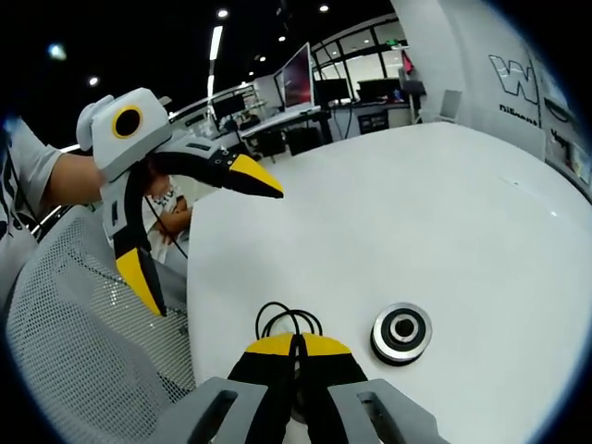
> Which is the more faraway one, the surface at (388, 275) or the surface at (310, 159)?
the surface at (310, 159)
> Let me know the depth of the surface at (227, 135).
2.88 m
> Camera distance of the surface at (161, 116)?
0.11 m
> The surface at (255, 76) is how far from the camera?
3.37 m
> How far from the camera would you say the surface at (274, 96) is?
3.59 m
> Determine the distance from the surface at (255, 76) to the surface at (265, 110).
1.08 m
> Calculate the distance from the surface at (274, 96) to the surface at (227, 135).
1.75 m
